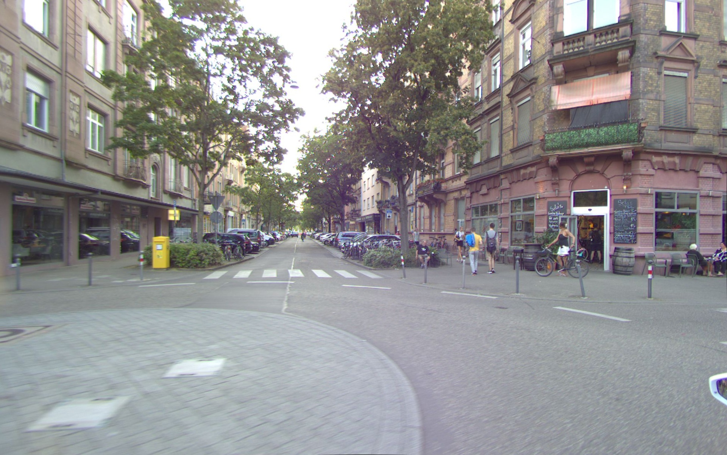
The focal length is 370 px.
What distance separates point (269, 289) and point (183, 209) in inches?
985

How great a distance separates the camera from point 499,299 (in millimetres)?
8498

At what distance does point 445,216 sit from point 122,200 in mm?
20012

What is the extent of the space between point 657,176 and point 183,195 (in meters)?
31.7

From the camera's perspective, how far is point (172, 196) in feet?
94.6

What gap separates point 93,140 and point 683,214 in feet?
86.0

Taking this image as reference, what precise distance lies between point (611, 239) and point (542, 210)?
2.66m

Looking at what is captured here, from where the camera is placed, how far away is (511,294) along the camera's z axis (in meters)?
9.50

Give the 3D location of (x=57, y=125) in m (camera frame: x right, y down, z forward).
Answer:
(-12.57, -4.10, 15.18)

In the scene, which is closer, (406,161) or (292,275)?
(292,275)

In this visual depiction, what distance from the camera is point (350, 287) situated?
33.3 feet

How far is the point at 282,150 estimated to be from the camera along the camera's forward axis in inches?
751

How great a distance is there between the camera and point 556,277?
475 inches

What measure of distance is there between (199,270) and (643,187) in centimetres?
1728

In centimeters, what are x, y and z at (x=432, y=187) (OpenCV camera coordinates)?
(469, -294, 2652)

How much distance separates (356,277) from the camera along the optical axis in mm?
12929

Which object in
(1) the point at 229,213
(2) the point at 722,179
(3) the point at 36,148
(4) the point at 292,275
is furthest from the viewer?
(1) the point at 229,213

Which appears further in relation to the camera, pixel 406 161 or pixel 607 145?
pixel 406 161

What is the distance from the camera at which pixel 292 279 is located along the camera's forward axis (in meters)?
11.8

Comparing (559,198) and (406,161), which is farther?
(406,161)

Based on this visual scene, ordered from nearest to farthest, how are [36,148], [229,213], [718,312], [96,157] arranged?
[718,312], [36,148], [96,157], [229,213]

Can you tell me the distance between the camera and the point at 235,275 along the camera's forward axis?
1295 cm

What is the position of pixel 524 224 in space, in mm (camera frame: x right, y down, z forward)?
(8252, -282, 19374)
